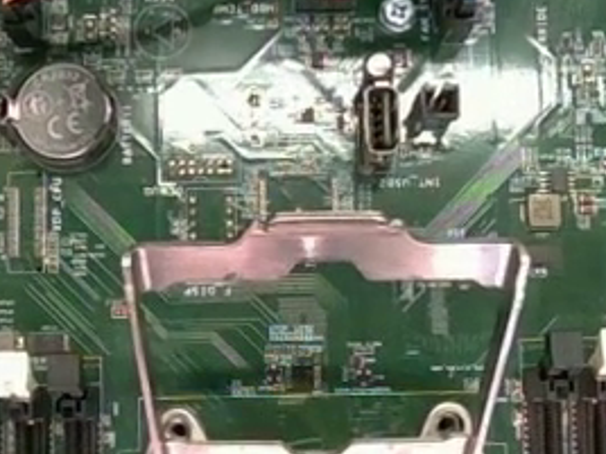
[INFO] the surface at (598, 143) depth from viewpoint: 194 millimetres.
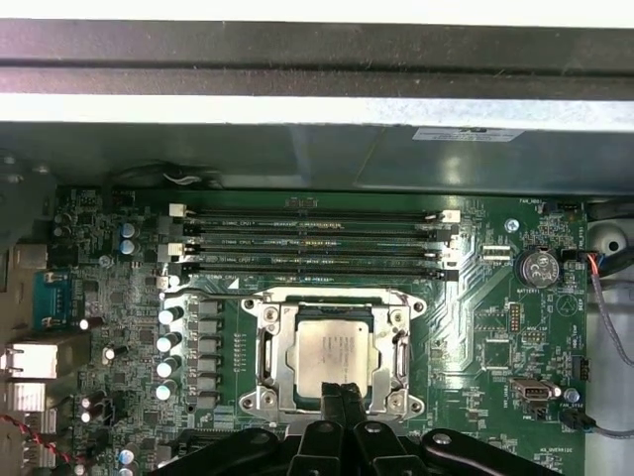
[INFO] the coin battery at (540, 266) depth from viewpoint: 213 millimetres.
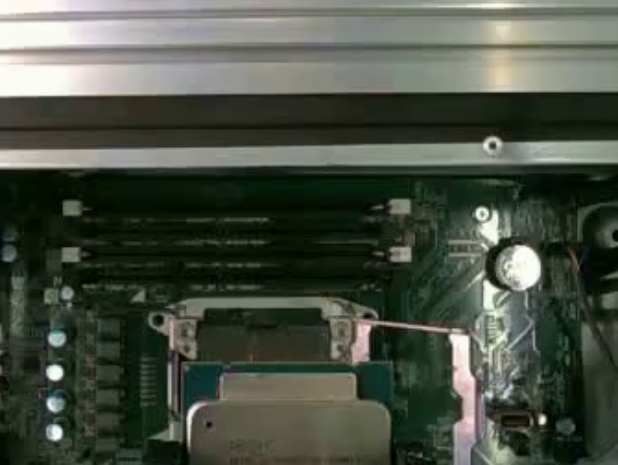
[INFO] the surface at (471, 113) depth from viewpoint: 186 millimetres.
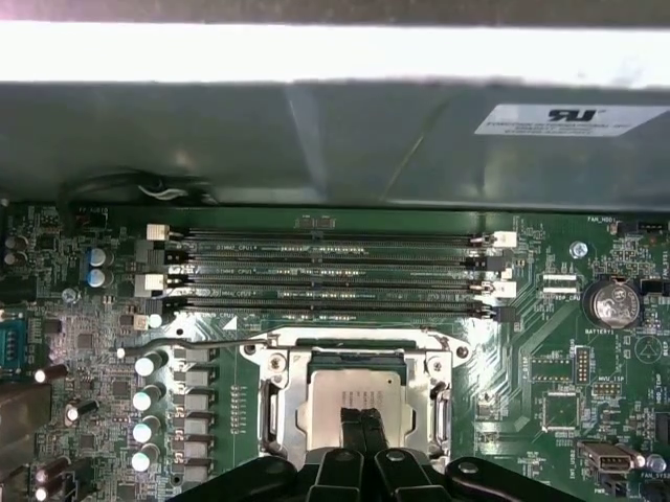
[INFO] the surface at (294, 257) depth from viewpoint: 184 millimetres.
